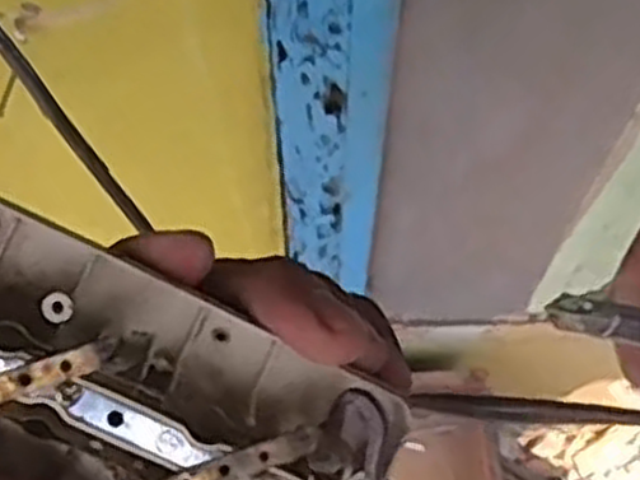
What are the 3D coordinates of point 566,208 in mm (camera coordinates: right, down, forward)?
(266, -34, 1118)

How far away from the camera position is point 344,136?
88.0 centimetres

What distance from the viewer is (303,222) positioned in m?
1.054

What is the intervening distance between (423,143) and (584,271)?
0.401m

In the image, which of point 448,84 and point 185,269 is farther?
point 448,84

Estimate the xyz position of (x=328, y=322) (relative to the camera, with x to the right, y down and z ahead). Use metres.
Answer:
(0.002, 0.017, 0.201)

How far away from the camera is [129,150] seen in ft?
2.816

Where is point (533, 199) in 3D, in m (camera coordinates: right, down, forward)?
(0.228, -0.043, 1.103)

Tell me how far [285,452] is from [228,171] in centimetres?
71.4

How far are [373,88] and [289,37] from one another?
10.4 centimetres

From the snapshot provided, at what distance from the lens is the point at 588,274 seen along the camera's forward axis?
1.255m

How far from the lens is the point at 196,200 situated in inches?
37.36

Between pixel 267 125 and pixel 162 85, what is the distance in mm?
108

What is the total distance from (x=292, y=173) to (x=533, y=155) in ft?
0.818

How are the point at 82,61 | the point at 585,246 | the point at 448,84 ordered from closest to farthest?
the point at 82,61
the point at 448,84
the point at 585,246

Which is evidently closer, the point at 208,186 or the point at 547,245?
the point at 208,186

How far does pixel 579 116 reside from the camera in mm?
929

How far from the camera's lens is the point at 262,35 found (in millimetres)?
728

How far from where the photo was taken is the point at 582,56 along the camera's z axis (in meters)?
0.836

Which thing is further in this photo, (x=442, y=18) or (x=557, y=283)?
(x=557, y=283)

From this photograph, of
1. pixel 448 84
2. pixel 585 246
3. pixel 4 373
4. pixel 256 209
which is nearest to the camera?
pixel 4 373

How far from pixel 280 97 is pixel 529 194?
1.270ft

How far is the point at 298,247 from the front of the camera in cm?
109.9
